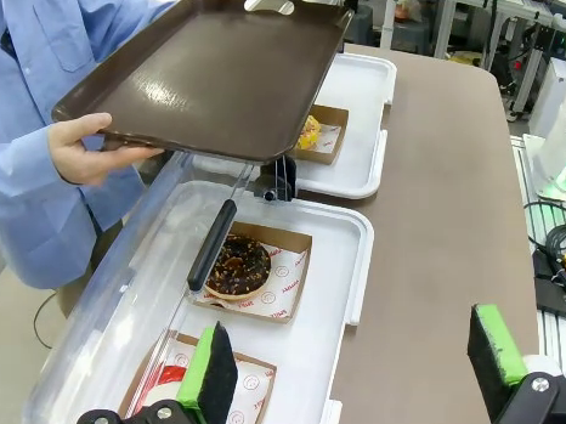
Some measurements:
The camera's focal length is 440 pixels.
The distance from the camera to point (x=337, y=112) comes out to 884 millimetres.
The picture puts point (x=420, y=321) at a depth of 574 millimetres.
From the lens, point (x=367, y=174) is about 783 millimetres away.
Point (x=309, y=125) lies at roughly 861 millimetres from the camera.
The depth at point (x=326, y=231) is 668 millimetres.
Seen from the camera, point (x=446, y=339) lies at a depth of 556 millimetres.
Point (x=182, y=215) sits 647 millimetres from the camera.
